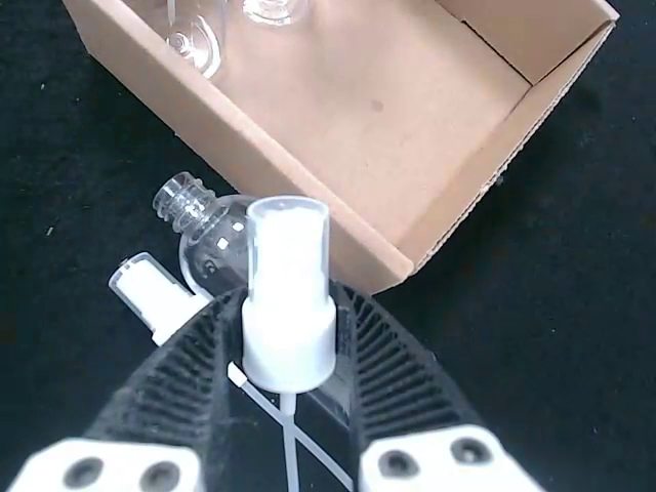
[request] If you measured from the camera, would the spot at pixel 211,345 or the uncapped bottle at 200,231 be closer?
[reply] The spot at pixel 211,345 is closer to the camera.
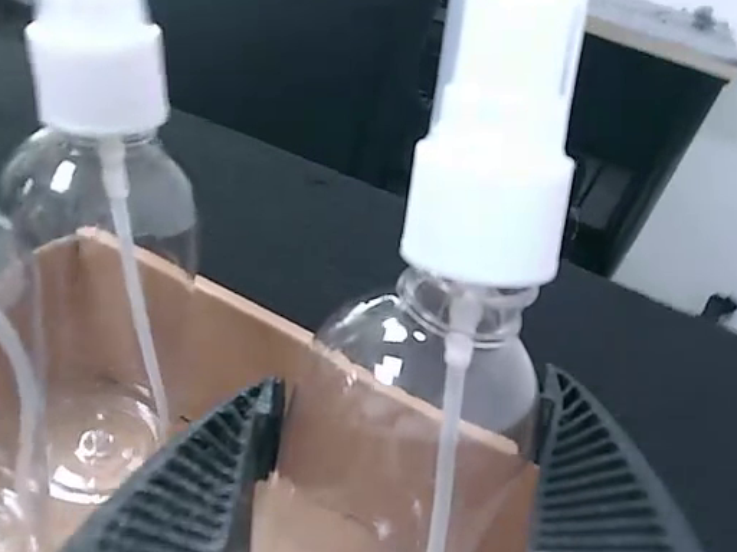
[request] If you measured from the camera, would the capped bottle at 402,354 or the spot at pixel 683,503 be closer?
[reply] The capped bottle at 402,354 is closer to the camera.
